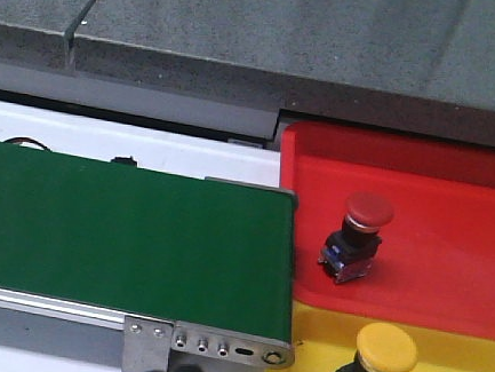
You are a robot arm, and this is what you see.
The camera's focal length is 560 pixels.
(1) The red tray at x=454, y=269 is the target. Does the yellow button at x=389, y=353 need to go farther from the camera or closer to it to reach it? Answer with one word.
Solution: Farther
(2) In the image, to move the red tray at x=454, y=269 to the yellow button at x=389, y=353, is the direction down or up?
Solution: Down
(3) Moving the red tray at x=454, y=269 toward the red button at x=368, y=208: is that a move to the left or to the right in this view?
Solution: Left
